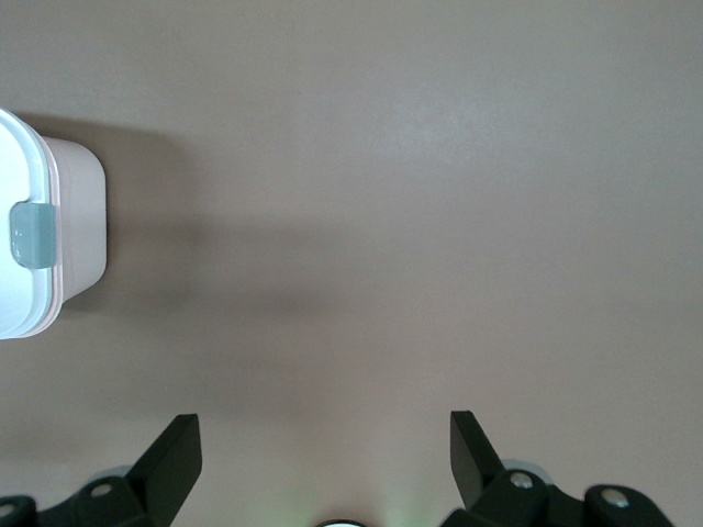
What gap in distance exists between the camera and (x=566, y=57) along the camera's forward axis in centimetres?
52.0

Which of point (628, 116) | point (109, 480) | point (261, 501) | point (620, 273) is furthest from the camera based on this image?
point (261, 501)

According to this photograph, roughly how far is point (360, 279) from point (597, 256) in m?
0.323

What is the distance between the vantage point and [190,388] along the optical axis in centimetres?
63.0

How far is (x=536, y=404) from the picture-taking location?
2.048 ft

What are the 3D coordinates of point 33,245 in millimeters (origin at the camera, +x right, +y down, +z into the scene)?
(-320, -20, 420)

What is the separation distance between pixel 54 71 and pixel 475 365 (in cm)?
68.4

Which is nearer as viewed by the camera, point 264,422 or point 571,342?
point 571,342

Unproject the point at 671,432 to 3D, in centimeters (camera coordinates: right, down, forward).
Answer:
(47.5, 24.9, 62.9)

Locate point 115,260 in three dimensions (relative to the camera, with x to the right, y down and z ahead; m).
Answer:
(-0.333, -0.006, 0.590)

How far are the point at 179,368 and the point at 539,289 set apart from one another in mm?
529

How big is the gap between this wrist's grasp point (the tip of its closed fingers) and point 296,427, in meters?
0.518

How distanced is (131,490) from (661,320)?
2.263 ft

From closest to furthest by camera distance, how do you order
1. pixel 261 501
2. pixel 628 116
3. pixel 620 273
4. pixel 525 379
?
pixel 628 116, pixel 620 273, pixel 525 379, pixel 261 501

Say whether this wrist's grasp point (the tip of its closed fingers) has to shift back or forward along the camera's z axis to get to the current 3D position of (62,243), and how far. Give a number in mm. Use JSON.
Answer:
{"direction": "forward", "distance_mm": 282}

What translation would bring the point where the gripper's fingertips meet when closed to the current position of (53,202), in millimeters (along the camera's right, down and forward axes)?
(-294, -123, 263)

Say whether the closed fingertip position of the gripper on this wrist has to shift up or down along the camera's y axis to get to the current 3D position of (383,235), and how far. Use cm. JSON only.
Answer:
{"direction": "up", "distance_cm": 10.0}

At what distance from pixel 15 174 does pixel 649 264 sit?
757 mm

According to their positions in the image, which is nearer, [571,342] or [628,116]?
[628,116]

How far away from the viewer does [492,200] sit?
56.1 cm

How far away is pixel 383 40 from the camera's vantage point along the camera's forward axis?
0.520 meters

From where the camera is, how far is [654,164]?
0.546 metres

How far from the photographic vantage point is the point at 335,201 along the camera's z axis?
1.856ft

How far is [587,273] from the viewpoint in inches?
22.82

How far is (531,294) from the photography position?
58.8cm

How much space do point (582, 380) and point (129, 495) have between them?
65.2cm

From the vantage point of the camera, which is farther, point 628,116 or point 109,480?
point 628,116
